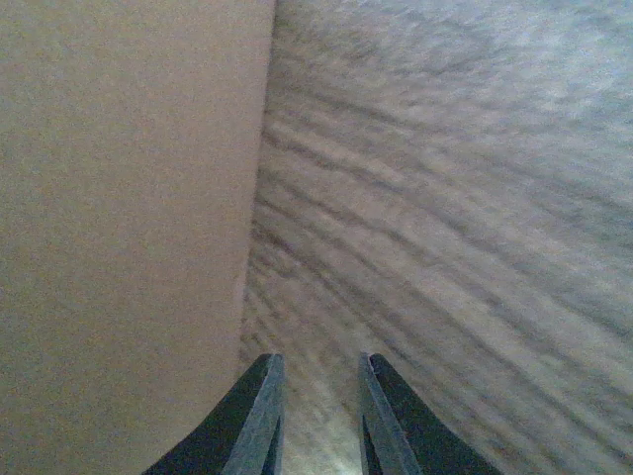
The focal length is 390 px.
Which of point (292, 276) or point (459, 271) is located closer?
point (459, 271)

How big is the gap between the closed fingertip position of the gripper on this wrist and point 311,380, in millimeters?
18

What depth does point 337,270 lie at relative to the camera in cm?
11.1

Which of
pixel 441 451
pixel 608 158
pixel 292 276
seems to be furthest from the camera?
pixel 292 276

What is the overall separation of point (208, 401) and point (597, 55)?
0.132m

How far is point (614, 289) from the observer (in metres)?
0.071

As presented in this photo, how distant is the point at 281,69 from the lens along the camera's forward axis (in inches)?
5.57

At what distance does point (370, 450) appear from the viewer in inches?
3.46

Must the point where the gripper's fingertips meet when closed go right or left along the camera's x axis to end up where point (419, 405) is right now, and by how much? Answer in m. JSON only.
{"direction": "right", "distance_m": 0.017}

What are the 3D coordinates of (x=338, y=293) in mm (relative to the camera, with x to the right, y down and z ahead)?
(7, 16, 110)

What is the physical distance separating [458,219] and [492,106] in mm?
28

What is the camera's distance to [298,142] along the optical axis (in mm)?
130

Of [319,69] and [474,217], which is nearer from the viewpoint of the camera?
[474,217]

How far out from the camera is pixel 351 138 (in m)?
0.115

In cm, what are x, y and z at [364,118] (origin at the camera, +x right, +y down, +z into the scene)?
(1.5, -3.5, 11.4)

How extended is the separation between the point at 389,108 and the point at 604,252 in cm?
6.3

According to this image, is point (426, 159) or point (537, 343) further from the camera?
point (426, 159)

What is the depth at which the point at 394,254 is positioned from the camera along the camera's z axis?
101 millimetres

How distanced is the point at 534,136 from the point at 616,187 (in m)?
0.019

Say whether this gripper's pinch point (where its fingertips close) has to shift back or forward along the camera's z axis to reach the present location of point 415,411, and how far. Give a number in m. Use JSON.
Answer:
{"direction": "back", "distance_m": 0.030}

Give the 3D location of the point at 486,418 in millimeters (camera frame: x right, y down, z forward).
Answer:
(36, 38, 81)

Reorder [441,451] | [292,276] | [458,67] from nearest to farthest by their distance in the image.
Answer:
[441,451]
[458,67]
[292,276]

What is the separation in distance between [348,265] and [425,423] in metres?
0.053

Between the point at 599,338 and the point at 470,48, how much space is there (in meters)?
0.072

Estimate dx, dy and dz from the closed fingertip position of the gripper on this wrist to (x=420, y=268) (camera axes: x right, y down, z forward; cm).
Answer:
(2.5, -2.7, 0.0)

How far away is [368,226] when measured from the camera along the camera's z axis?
0.351 feet

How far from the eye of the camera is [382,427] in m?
0.072
